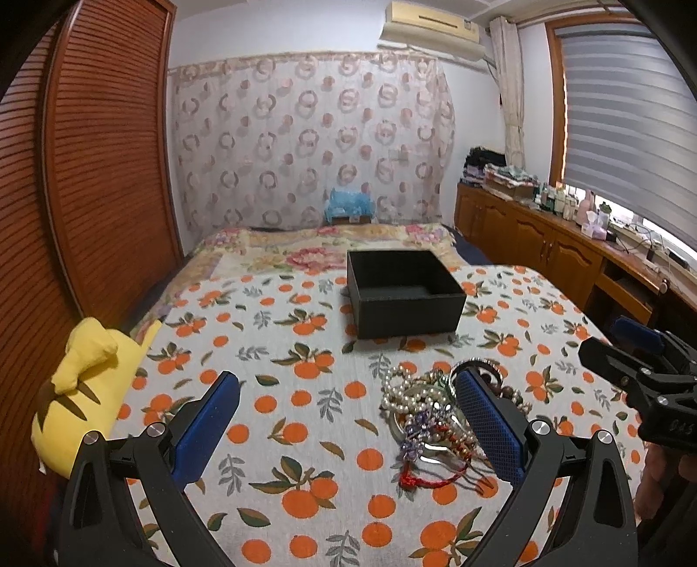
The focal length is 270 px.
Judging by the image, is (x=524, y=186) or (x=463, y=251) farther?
(x=524, y=186)

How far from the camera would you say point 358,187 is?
207.1cm

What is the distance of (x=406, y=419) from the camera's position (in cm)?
21.6

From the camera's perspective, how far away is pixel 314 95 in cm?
161.7

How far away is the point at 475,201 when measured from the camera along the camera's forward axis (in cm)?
192.9

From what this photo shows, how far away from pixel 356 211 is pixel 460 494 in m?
2.06

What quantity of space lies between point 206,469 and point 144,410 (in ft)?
0.34

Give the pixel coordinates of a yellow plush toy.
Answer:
[83,393]

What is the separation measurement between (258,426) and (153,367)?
0.16 meters

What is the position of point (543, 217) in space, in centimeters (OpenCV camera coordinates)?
(116.2, -47.1, 123.6)

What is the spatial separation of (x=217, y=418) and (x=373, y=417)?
0.559 ft

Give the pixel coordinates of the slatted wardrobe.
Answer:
[65, 175]

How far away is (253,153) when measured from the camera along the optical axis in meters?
1.78

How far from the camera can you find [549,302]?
0.38 meters

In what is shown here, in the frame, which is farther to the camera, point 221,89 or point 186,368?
point 221,89

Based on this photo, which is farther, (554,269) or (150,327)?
(554,269)

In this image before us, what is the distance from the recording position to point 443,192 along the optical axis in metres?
2.16

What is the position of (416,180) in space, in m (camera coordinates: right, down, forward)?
(0.569, -0.969, 2.040)

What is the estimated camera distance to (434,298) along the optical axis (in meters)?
0.29
